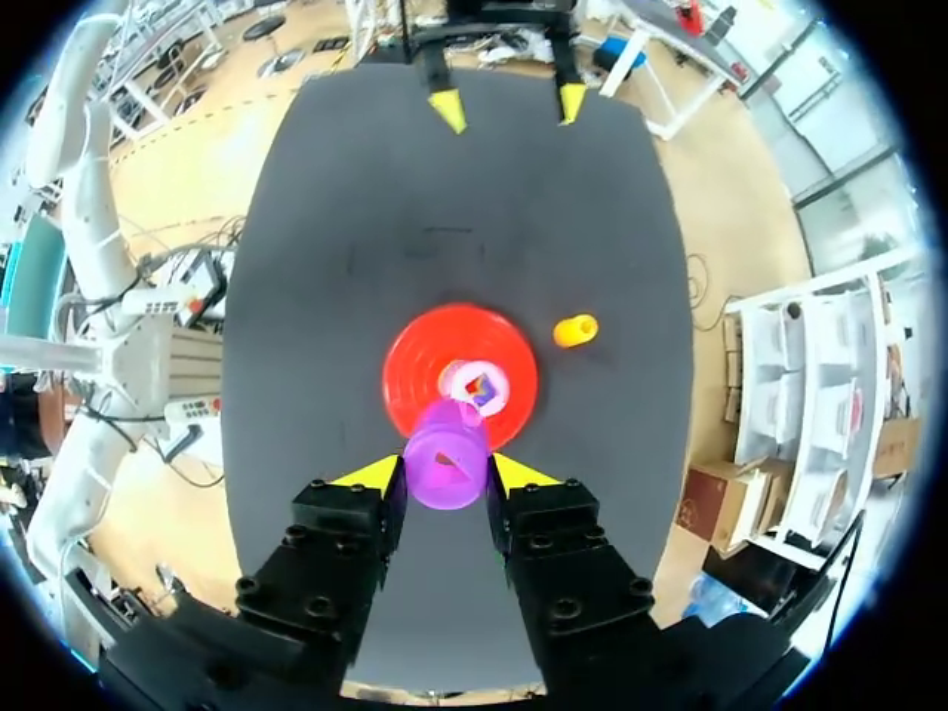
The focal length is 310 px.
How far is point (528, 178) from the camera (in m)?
0.374
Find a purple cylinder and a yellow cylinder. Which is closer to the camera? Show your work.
Purple cylinder: pixel (446, 455), depth ≈ 10.5 cm
Yellow cylinder: pixel (573, 332), depth ≈ 32.6 cm
Depths: 10.5 < 32.6
Closer to the camera: purple cylinder
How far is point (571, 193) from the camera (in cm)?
37.4
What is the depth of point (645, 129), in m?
0.388
